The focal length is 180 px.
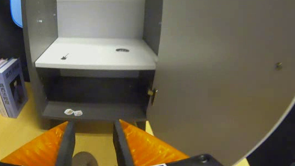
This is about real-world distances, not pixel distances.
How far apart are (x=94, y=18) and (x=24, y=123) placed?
549 millimetres

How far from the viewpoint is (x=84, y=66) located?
0.437m

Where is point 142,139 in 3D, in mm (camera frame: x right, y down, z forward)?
(-1, 47, 125)

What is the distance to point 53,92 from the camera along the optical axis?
595 millimetres

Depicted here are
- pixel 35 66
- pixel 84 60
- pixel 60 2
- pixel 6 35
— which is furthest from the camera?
pixel 6 35

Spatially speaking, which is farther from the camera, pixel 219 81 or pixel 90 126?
pixel 90 126

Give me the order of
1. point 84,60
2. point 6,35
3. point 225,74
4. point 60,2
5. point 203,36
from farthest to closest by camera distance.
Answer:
point 6,35, point 60,2, point 84,60, point 203,36, point 225,74

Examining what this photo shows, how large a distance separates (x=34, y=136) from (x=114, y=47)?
18.25 inches

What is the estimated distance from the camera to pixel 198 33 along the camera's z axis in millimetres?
293

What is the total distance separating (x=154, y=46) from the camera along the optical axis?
55.8 cm

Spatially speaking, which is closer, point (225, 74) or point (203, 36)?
point (225, 74)

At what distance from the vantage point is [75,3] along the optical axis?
1.852 feet

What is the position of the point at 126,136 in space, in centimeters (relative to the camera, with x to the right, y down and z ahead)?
(-1.3, 4.6, 13.0)

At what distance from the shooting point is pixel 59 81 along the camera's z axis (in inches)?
26.40

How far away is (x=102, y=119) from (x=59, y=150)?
43.8 cm

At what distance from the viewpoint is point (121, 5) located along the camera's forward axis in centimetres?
61.0

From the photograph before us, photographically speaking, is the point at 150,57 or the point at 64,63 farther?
the point at 150,57

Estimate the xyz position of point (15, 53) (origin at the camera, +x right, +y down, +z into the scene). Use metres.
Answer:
(-0.671, -0.153, 0.734)

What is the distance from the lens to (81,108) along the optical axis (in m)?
0.552

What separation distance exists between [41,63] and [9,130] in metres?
0.365

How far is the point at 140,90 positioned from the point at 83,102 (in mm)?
227

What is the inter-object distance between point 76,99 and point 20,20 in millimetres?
542

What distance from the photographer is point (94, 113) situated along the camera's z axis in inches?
21.29
